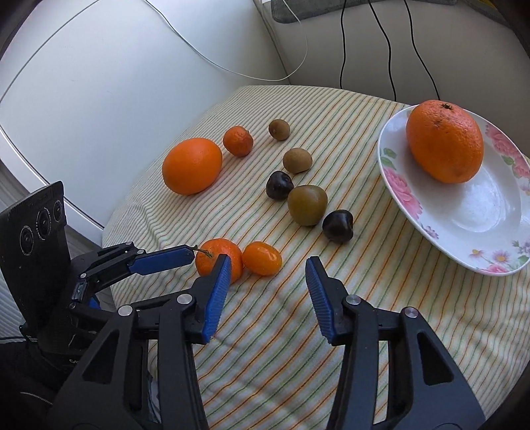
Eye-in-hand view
A gripper closing on the small kumquat needs an opening of about 29 mm.
The distance of the small kumquat at (261, 258) from the white flowered plate at (407, 201) is about 106 mm.
